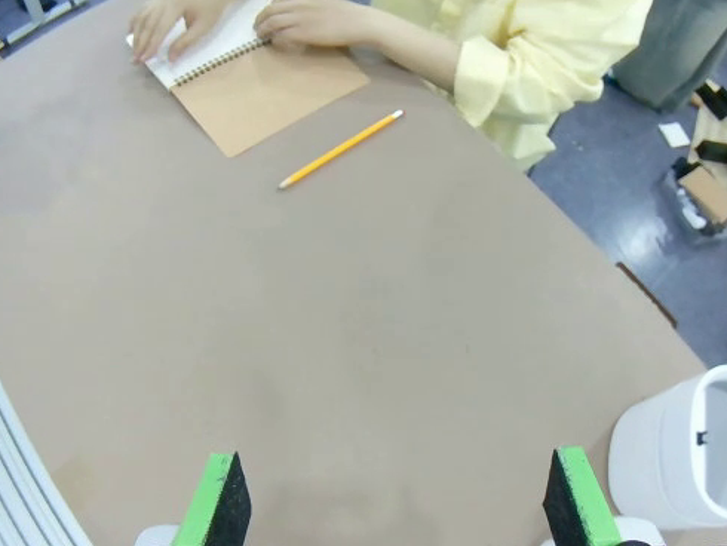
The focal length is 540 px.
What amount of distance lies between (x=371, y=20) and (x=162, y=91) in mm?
270

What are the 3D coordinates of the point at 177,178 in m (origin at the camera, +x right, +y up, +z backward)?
(-0.203, 0.104, -0.561)

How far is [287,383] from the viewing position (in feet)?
1.559

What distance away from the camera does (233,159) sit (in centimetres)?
57.8

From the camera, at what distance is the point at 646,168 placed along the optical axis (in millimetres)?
1853

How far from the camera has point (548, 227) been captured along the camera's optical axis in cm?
57.8

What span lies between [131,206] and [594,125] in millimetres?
1858

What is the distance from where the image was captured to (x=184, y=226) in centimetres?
53.6

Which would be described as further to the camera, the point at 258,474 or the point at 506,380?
the point at 506,380

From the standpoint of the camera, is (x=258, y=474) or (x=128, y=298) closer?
(x=258, y=474)

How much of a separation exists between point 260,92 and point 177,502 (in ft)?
1.512

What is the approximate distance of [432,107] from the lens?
0.637 m

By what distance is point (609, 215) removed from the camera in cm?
172.5

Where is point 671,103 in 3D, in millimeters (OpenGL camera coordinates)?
(1300, 758, -1980)

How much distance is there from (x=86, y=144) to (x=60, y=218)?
102 millimetres

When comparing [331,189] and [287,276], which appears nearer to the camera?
[287,276]

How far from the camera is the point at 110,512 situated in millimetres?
407

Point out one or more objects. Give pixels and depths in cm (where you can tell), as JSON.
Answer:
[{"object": "white bin", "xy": [704, 463]}, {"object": "yellow shirt", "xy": [555, 20], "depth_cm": 56.3}]
